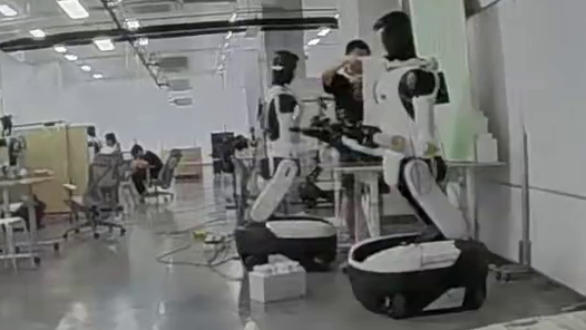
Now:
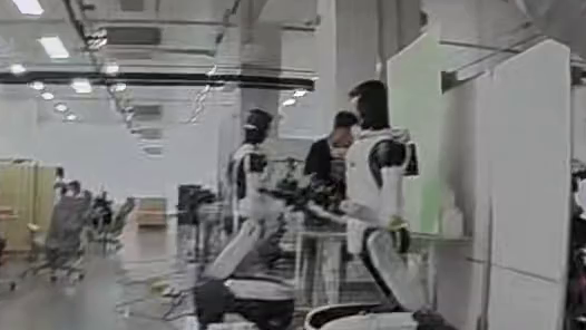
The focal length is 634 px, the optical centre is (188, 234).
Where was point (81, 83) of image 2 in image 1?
[104, 41]
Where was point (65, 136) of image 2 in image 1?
[93, 95]
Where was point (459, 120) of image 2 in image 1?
[485, 46]
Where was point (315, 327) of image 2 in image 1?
[359, 261]
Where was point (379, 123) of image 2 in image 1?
[405, 53]
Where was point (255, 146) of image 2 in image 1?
[284, 87]
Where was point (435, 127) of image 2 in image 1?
[461, 54]
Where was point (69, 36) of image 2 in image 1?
out of view
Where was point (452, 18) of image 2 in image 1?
out of view
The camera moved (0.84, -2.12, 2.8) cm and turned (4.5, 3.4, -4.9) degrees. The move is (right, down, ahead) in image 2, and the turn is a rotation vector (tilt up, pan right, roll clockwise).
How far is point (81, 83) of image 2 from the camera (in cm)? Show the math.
In image 1: (104, 41)
Lens distortion: too large to triangulate
Depth ≈ 767.1 cm
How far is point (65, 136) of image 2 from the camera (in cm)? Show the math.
In image 1: (93, 95)
Lens distortion: small
Corrected for the turn = (93, 95) rotated by (-4.5, -3.4, 4.9) degrees = (66, 136)
Shift in x = 66 - 65 = 1 px, too small to triangulate
Depth ≈ 768.1 cm
